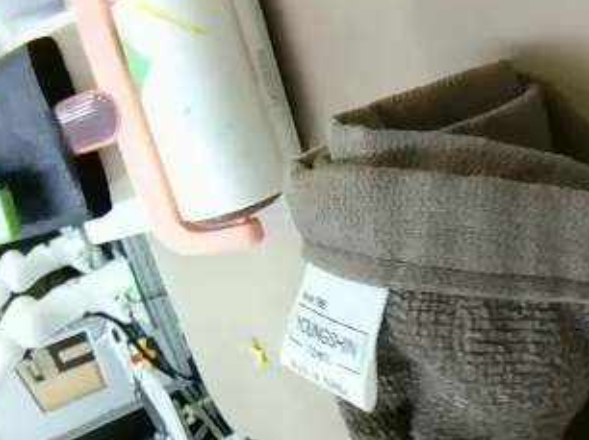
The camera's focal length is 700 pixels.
> Which is at a greater distance from the camera, the spot at pixel (520, 108) or the spot at pixel (520, 72)?
The spot at pixel (520, 72).
> camera to the spot at pixel (106, 218) distance pls
Answer in meters.
0.331 m.
> Compute the depth of the spot at pixel (382, 137) in camera coordinates. Answer in meters.
0.117 m.
> Depth reading at the spot at pixel (412, 206)? Answer in meters.
0.109 m.
> Which is more close to camera, the spot at pixel (95, 379) or the spot at pixel (243, 337)?
The spot at pixel (243, 337).
> Roughly how far is the spot at pixel (382, 137) from the spot at pixel (520, 108) in the actual scene? Answer in meters.
0.042 m.
